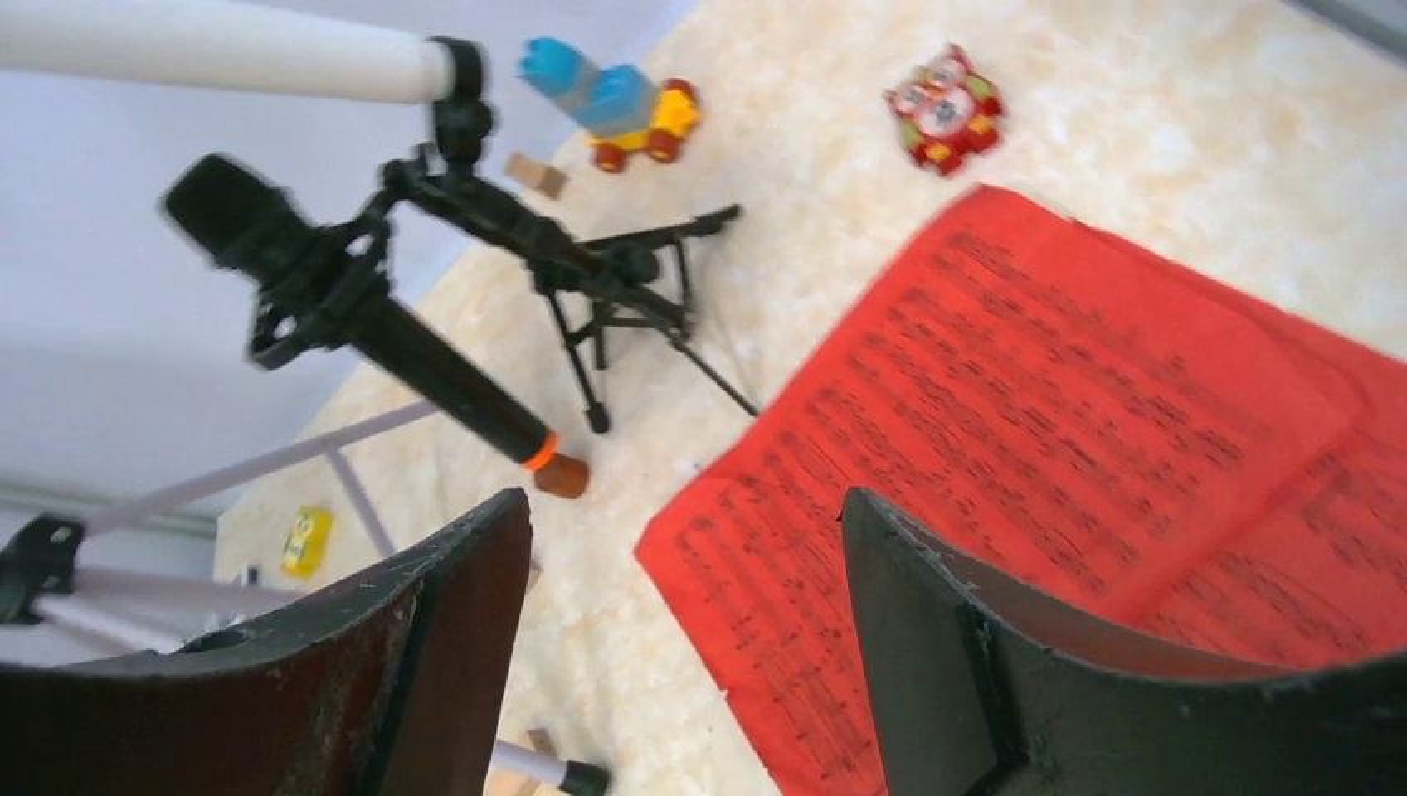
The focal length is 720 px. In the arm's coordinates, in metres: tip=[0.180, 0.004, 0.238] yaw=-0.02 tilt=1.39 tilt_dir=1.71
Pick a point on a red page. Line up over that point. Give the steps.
Red page: pixel (1067, 405)
Where the gripper would land: (1025, 634)
Offset right in the picture ~ 0.038 m
Offset up in the picture ~ 0.097 m
Picture right, in the arm's axes = (cos(yaw), sin(yaw)) = (cos(-0.02), sin(-0.02)) = (1.000, -0.020)
Picture up, in the arm's axes = (-sin(yaw), cos(yaw)) = (0.020, 1.000)
Move = offset right * picture right + offset up * picture up = 0.038 * (1.000, -0.020) + 0.097 * (0.020, 1.000) = (0.040, 0.096) m
New position = tip + move = (0.180, 0.004) + (0.040, 0.096) = (0.220, 0.100) m
Length of the move = sqrt(0.040**2 + 0.096**2) = 0.104 m
Lined up already (within 0.02 m)? 0.104 >= 0.02, so no
